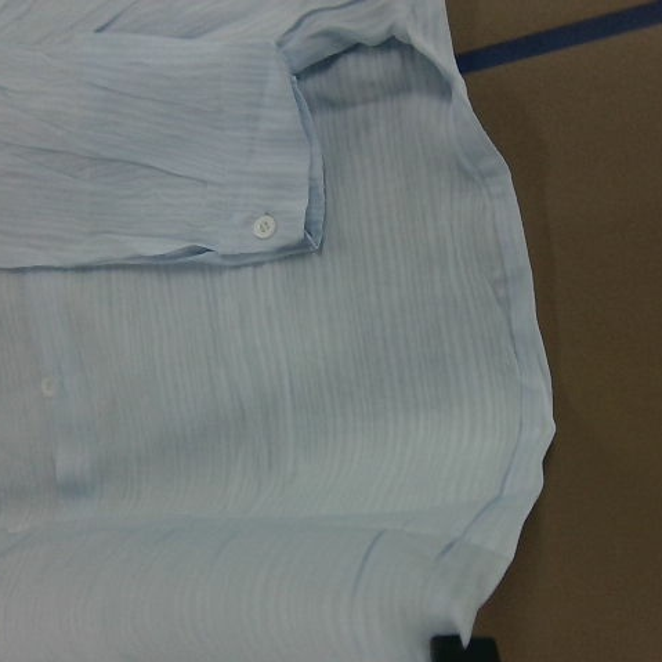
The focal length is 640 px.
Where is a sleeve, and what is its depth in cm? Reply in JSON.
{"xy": [119, 148], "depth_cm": 35.4}
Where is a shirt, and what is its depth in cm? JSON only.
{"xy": [260, 422], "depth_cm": 33.7}
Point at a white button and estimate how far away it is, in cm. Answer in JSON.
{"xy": [263, 227], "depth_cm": 33.1}
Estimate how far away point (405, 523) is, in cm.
29.6
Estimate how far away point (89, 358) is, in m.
0.366
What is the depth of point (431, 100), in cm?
30.0
